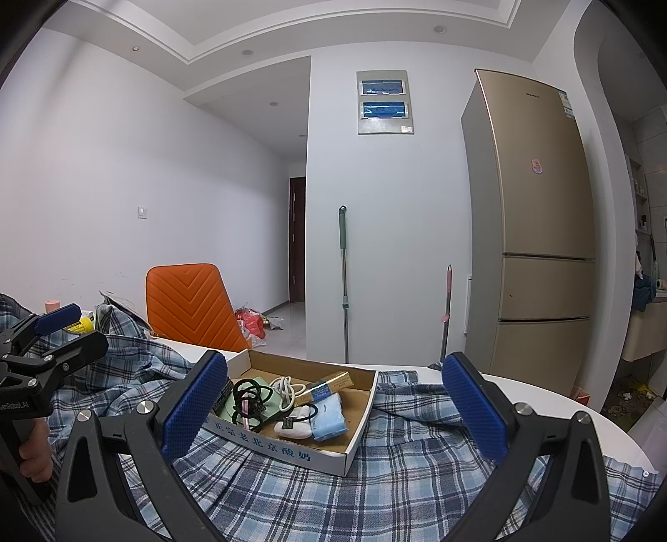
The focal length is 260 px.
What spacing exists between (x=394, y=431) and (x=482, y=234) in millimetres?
1067

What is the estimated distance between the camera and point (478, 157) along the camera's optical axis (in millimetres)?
984

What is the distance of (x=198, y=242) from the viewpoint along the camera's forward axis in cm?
222.9

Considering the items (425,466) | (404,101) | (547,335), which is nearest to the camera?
(425,466)

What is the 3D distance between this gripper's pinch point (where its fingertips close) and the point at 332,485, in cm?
18.3

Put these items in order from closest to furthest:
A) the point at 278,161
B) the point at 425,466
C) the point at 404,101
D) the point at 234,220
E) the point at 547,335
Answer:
the point at 425,466
the point at 547,335
the point at 404,101
the point at 234,220
the point at 278,161

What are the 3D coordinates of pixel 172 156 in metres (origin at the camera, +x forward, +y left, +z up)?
(1.724, 1.380, 1.055)

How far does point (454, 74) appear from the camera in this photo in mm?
1129

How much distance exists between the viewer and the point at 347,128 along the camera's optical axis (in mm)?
1356

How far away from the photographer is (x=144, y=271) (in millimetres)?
1605

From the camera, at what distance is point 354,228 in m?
1.42

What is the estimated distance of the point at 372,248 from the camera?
140.4 cm

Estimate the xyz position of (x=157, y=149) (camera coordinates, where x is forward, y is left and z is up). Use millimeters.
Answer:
(1539, 1424, 1053)

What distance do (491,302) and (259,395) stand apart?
99.2cm

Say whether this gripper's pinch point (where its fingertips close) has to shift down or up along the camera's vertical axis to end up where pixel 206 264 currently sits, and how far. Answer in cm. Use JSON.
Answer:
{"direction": "up", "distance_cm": 9.6}

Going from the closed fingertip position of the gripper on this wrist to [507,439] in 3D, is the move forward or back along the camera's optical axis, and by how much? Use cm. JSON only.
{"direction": "back", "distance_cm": 7.6}

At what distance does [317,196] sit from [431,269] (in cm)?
77.7

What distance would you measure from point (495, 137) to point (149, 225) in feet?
7.38

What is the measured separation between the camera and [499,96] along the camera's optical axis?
0.69 meters

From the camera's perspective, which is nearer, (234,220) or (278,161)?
(234,220)

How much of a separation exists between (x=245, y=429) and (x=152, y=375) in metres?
0.22

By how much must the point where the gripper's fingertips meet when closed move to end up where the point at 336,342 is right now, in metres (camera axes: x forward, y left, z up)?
(1.375, -0.024, -0.347)

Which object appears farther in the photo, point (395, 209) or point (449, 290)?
point (395, 209)

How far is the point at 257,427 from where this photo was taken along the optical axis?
0.28 metres

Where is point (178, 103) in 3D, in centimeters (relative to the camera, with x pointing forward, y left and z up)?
(160.5, 139.3, 159.1)

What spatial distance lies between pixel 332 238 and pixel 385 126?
75.9 centimetres

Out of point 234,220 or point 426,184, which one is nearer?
point 426,184
